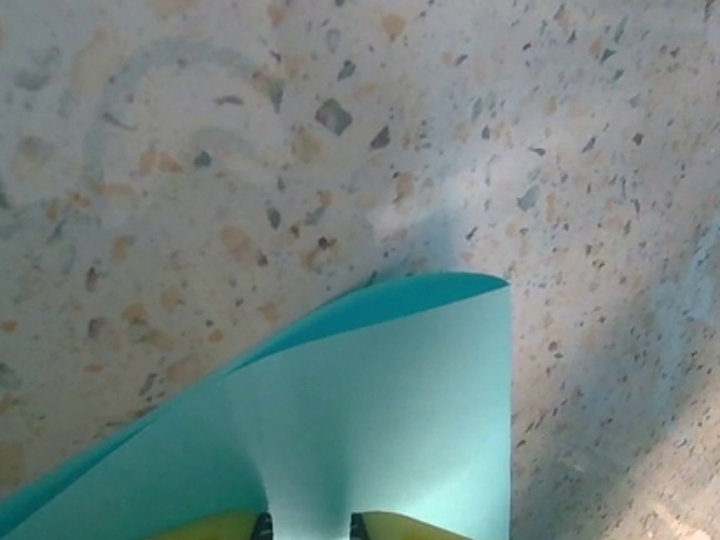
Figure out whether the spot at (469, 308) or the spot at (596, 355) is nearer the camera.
The spot at (469, 308).

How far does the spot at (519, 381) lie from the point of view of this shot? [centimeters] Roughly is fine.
~12 centimetres.

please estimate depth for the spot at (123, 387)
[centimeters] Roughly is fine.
~7 centimetres.

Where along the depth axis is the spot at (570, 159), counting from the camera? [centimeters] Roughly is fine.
~11 centimetres.

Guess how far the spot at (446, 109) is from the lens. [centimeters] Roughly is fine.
~9 centimetres.

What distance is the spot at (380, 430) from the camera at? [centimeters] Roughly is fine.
~10 centimetres.

